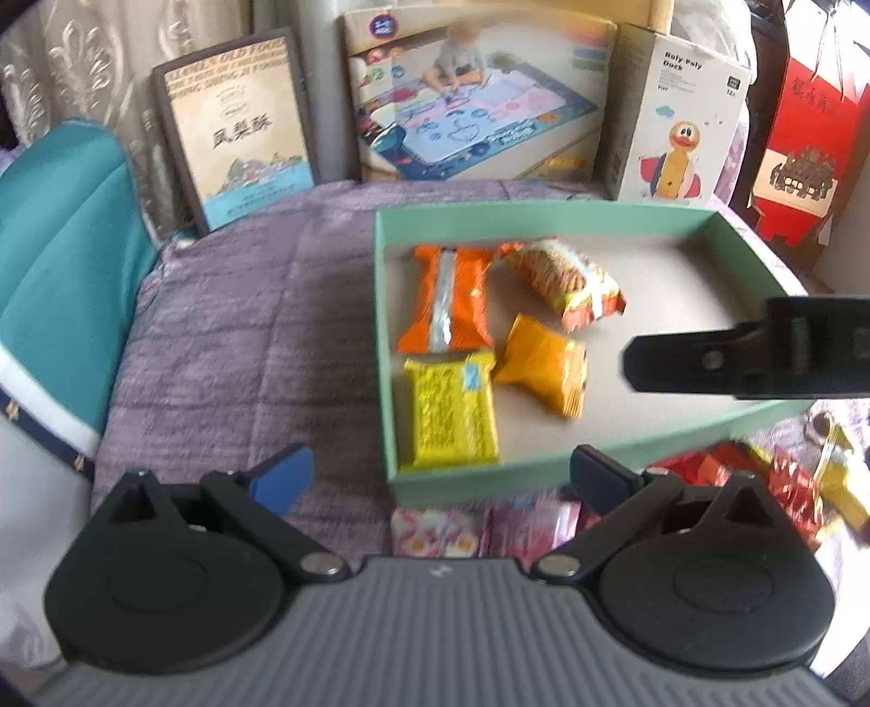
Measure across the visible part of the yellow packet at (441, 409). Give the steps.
Physical size ~ 5.2 cm
Opposite edges: (411, 411), (493, 408)
Apparent size = sqrt((493 - 411)**2 + (411 - 408)**2) = 82 px
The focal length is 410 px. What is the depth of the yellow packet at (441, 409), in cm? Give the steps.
Depth = focal length * physical size / apparent size = 410 * 5.2 / 82 = 26.0 cm
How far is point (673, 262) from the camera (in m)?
0.379
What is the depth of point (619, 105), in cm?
39.7
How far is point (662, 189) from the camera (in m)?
0.432
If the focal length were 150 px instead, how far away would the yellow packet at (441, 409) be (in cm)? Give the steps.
Depth = focal length * physical size / apparent size = 150 * 5.2 / 82 = 9.5 cm
